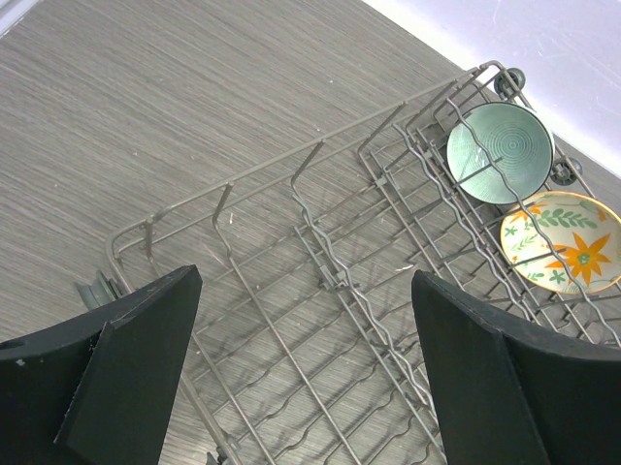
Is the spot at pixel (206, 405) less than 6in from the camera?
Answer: No.
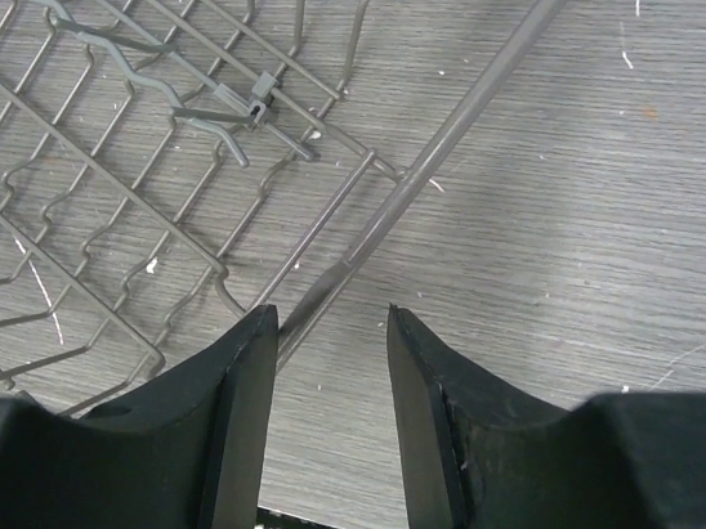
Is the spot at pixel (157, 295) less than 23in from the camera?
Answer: Yes.
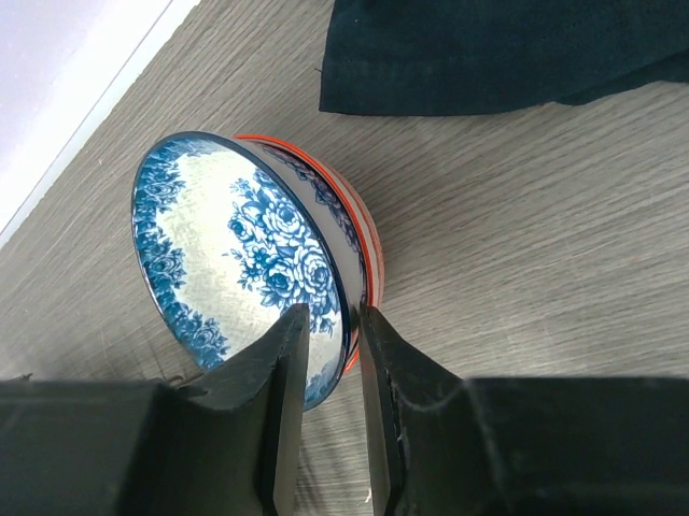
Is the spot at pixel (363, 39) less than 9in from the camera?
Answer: Yes.
